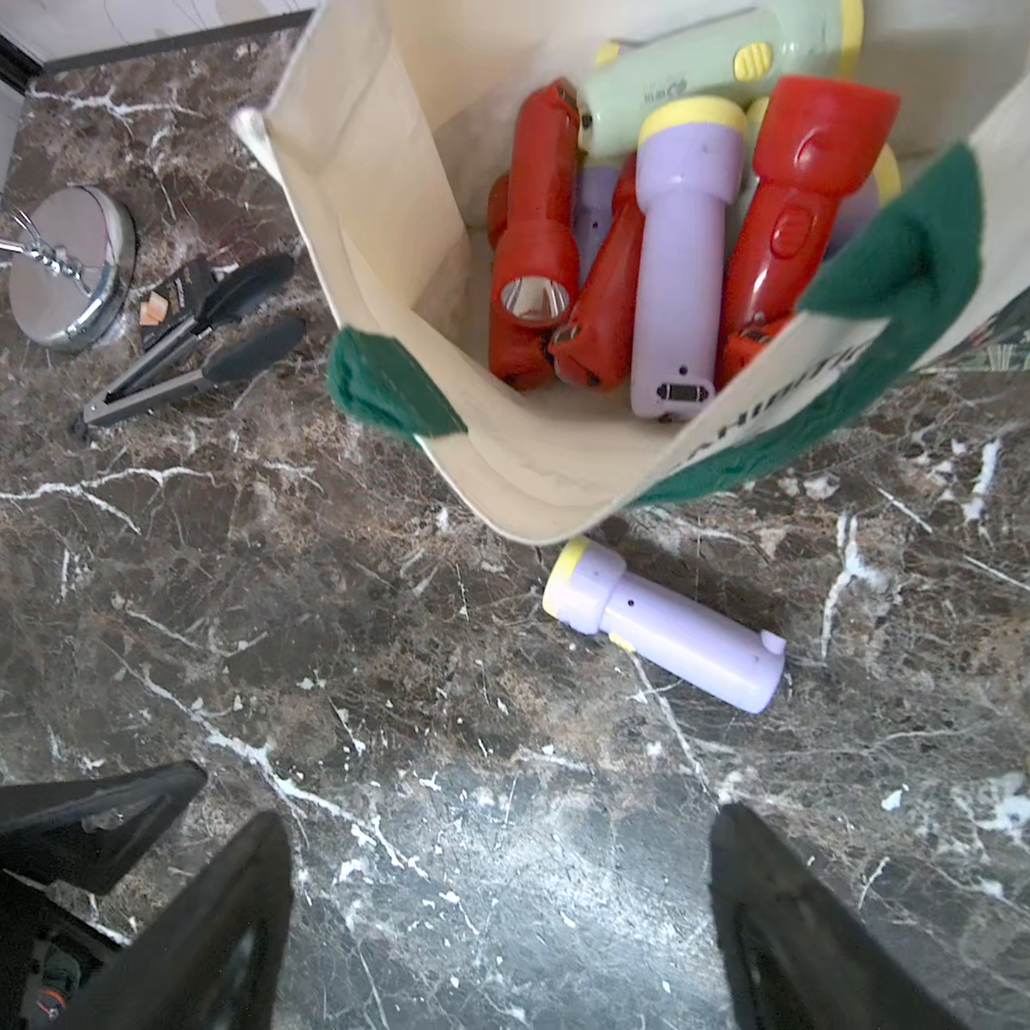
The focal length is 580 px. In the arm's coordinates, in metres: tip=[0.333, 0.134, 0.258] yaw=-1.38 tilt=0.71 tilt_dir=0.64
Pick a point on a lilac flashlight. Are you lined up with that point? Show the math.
Lilac flashlight: at (727, 659)
Spot straight below the gripper: (654, 681)
Error right in the picture ≈ 0.038 m
Error up in the picture ≈ 0.014 m
Picture right, in the arm's axes = (cos(yaw), sin(yaw)) = (cos(-1.38), sin(-1.38)) = (0.190, -0.982)
Picture up, in the arm's axes = (-sin(yaw), cos(yaw)) = (0.982, 0.190)
Move = error right × picture right + error up × picture up = 0.038 × (0.190, -0.982) + 0.014 × (0.982, 0.190) = (0.021, -0.035) m
New position = tip + move = (0.333, 0.134) + (0.021, -0.035) = (0.354, 0.099) m
Length of the move = √(0.021² + (-0.035)²) = 0.041 m
Lined up (within 0.02 m)? 0.041 ≥ 0.02, so no
